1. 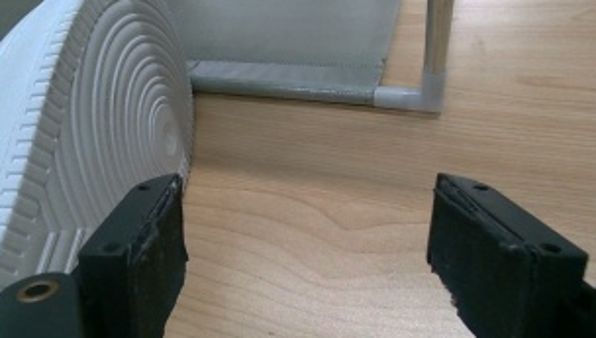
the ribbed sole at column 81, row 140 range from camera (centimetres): 14.3
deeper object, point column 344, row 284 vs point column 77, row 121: point column 344, row 284
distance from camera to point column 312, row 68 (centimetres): 26.5
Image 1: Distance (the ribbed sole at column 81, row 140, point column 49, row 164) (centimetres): 1.7
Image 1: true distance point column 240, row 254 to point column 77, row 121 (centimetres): 9.4
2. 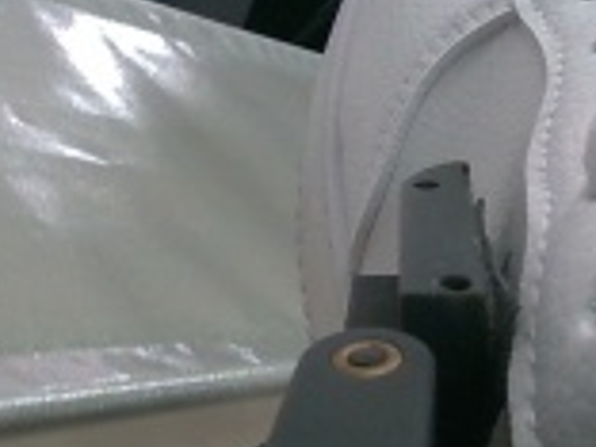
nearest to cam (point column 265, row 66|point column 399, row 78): point column 399, row 78
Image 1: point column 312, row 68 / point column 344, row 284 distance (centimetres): 13.9
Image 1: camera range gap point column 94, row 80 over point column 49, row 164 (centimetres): 2.4
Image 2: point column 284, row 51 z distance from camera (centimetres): 51.0
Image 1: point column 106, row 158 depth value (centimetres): 15.5
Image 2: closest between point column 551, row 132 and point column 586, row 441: point column 586, row 441
